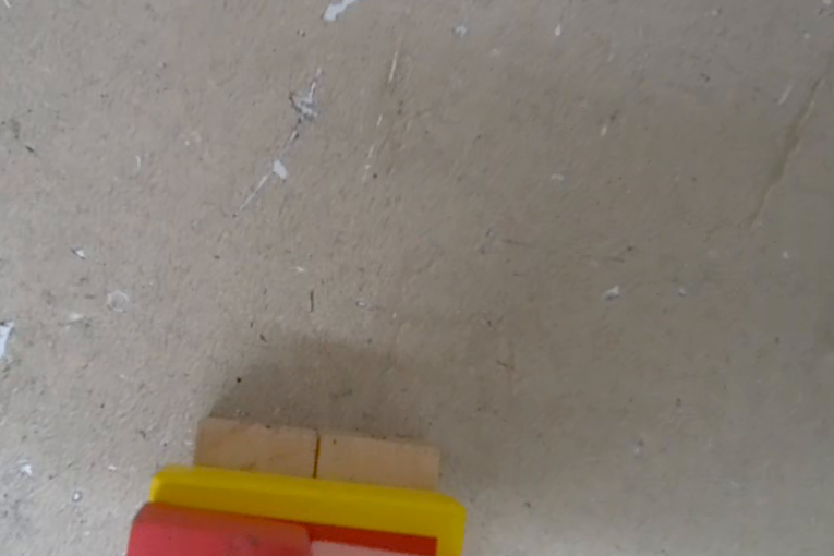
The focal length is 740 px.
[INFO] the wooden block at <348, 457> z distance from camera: 15 cm
